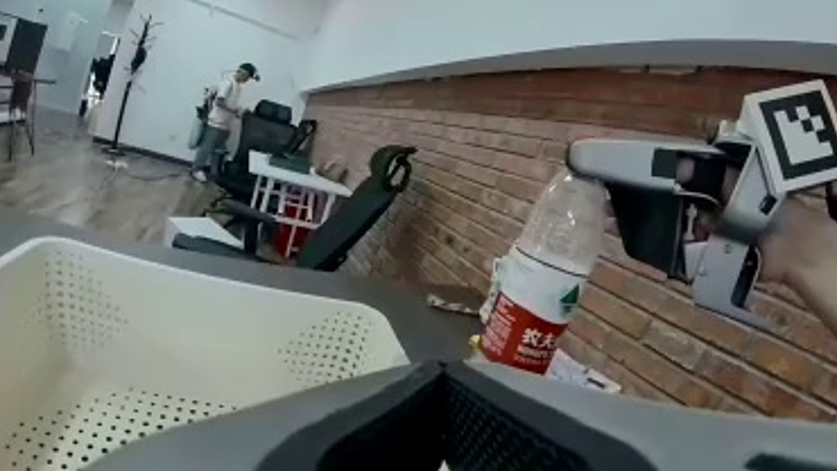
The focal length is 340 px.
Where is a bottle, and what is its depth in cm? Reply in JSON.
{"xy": [539, 277], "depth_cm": 23.4}
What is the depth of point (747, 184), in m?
0.165
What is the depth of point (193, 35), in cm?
367.5
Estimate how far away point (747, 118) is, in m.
0.172
